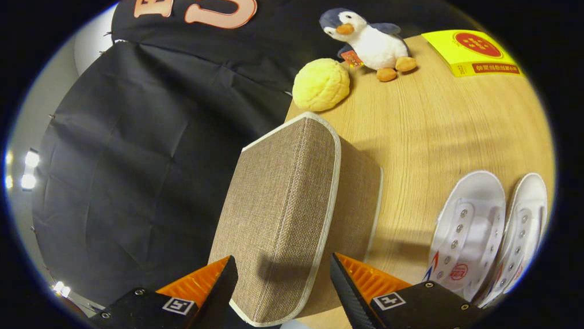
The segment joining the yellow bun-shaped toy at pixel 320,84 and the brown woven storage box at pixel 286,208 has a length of 35.3 cm.
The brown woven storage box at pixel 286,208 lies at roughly 16.2 cm from the camera.
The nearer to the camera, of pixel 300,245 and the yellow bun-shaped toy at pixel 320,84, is pixel 300,245.
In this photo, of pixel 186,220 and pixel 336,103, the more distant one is pixel 186,220.
